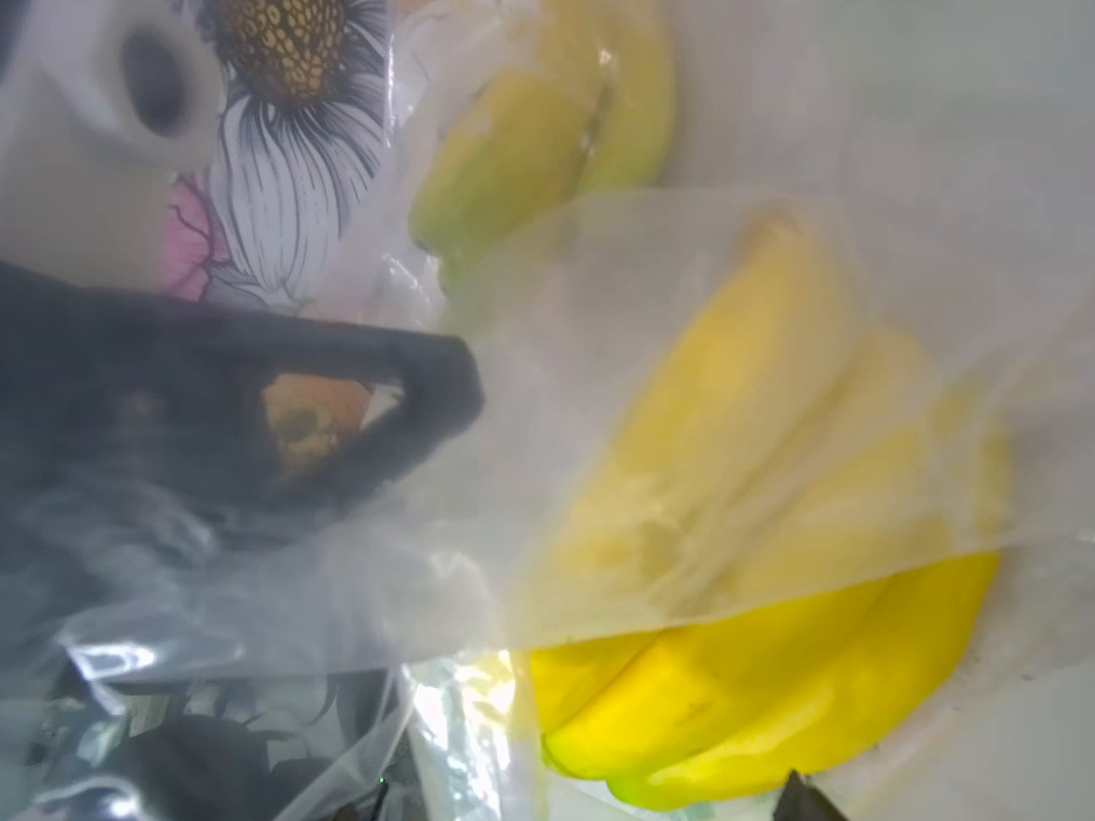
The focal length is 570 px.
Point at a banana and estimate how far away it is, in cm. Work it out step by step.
Position in the image: (897, 659)
Endpoints: (677, 808), (989, 584)
Span in pixels = sqrt((989 - 677)**2 + (808 - 584)**2) = 384 px
True span ~ 9.5 cm
Distance = focal length * true span / span in pixels = 570 * 9.5 / 384 = 14.1 cm
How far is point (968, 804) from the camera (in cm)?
13.8
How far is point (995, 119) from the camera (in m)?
0.15
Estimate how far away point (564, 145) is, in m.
0.22
